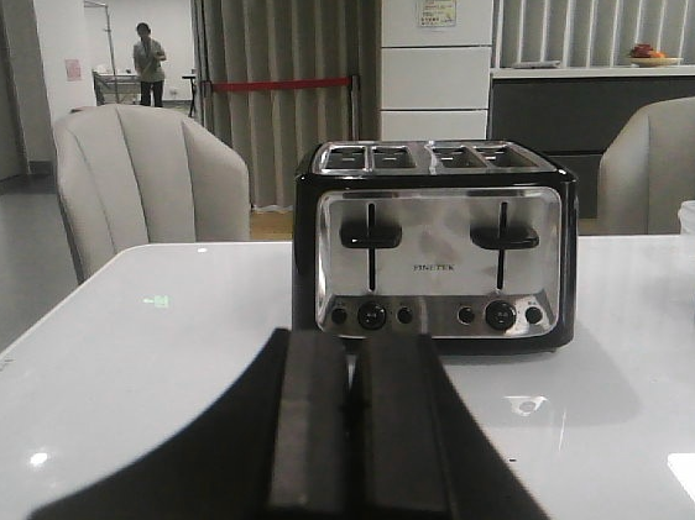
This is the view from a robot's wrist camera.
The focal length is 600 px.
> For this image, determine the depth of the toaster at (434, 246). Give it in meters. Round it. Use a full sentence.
The toaster at (434, 246) sits 0.54 meters from the camera.
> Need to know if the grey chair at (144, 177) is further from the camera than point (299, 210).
Yes
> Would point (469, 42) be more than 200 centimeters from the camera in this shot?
Yes
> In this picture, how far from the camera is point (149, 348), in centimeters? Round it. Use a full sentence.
In this image, the depth of point (149, 348) is roughly 61 centimeters.
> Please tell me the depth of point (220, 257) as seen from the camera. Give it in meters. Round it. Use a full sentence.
The estimated depth of point (220, 257) from the camera is 0.88 meters.
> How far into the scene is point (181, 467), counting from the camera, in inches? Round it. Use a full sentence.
The depth of point (181, 467) is 3 inches.
